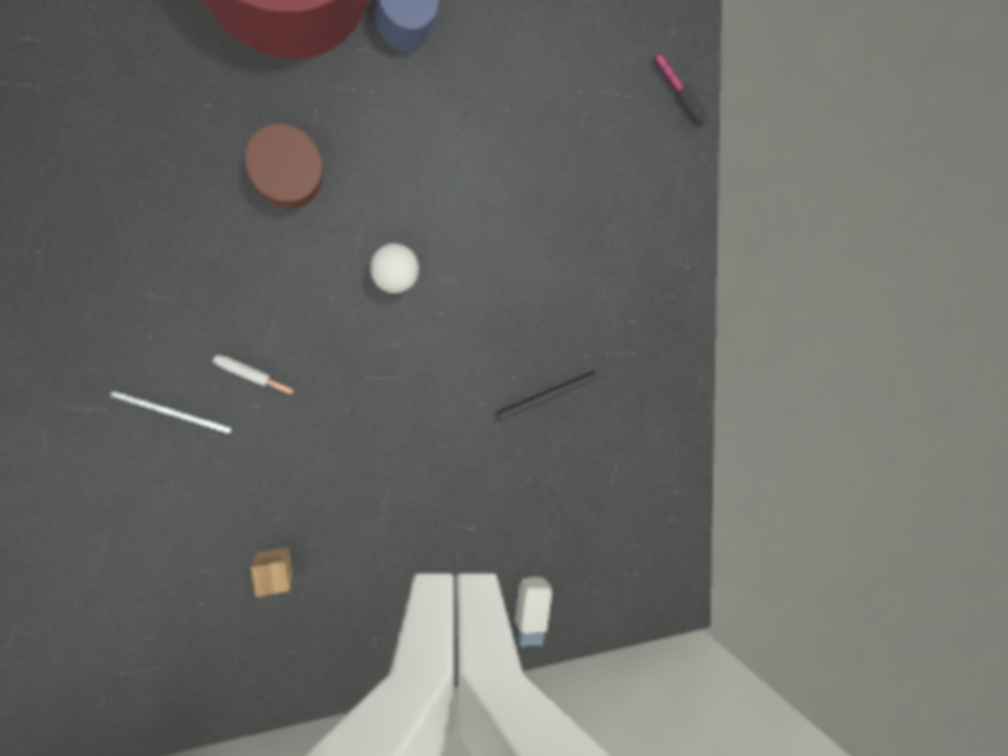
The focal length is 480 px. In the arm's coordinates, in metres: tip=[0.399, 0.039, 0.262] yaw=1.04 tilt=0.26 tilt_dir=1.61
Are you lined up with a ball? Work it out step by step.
Ball: pixel (395, 267)
Spot straight below the gripper: (373, 397)
Offset right in the picture ~ 0.014 m
Offset up in the picture ~ 0.087 m
Picture right, in the arm's axes = (cos(yaw), sin(yaw)) = (cos(1.04), sin(1.04)) = (0.506, 0.862)
Picture up, in the arm's axes = (-sin(yaw), cos(yaw)) = (-0.862, 0.506)
Move = offset right * picture right + offset up * picture up = 0.014 * (0.506, 0.862) + 0.087 * (-0.862, 0.506) = (-0.068, 0.056) m
Target = tip + move = (0.399, 0.039) + (-0.068, 0.056) = (0.331, 0.095) m
Length of the move = sqrt((-0.068)**2 + 0.056**2) = 0.088 m
Lined up (within 0.02 m)? 0.088 >= 0.02, so no
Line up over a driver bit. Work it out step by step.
Driver bit: pixel (171, 411)
Spot straight below the gripper: (373, 397)
Offset right in the picture ~ -0.130 m
Offset up in the picture ~ -0.003 m
Picture right, in the arm's axes = (cos(yaw), sin(yaw)) = (cos(1.04), sin(1.04)) = (0.506, 0.862)
Picture up, in the arm's axes = (-sin(yaw), cos(yaw)) = (-0.862, 0.506)
Move = offset right * picture right + offset up * picture up = -0.130 * (0.506, 0.862) + (-0.003) * (-0.862, 0.506) = (-0.063, -0.114) m
Target = tip + move = (0.399, 0.039) + (-0.063, -0.114) = (0.336, -0.075) m
Length of the move = sqrt((-0.063)**2 + (-0.114)**2) = 0.130 m
Lined up to begin with (within 0.02 m)? 0.130 >= 0.02, so no
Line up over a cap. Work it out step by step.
Cap: pixel (284, 165)
Spot straight below the gripper: (373, 397)
Offset right in the picture ~ -0.050 m
Offset up in the picture ~ 0.147 m
Picture right, in the arm's axes = (cos(yaw), sin(yaw)) = (cos(1.04), sin(1.04)) = (0.506, 0.862)
Picture up, in the arm's axes = (-sin(yaw), cos(yaw)) = (-0.862, 0.506)
Move = offset right * picture right + offset up * picture up = -0.050 * (0.506, 0.862) + 0.147 * (-0.862, 0.506) = (-0.152, 0.031) m
Target = tip + move = (0.399, 0.039) + (-0.152, 0.031) = (0.247, 0.070) m
Length of the move = sqrt((-0.152)**2 + 0.031**2) = 0.155 m
Lined up to begin with (within 0.02 m)? 0.155 >= 0.02, so no
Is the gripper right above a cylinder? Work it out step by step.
Cylinder: pixel (406, 7)
Spot straight below the gripper: (373, 397)
Offset right in the picture ~ 0.025 m
Offset up in the picture ~ 0.238 m
Picture right, in the arm's axes = (cos(yaw), sin(yaw)) = (cos(1.04), sin(1.04)) = (0.506, 0.862)
Picture up, in the arm's axes = (-sin(yaw), cos(yaw)) = (-0.862, 0.506)
Move = offset right * picture right + offset up * picture up = 0.025 * (0.506, 0.862) + 0.238 * (-0.862, 0.506) = (-0.193, 0.142) m
Target = tip + move = (0.399, 0.039) + (-0.193, 0.142) = (0.206, 0.181) m
Length of the move = sqrt((-0.193)**2 + 0.142**2) = 0.240 m
Lined up (within 0.02 m)? 0.240 >= 0.02, so no
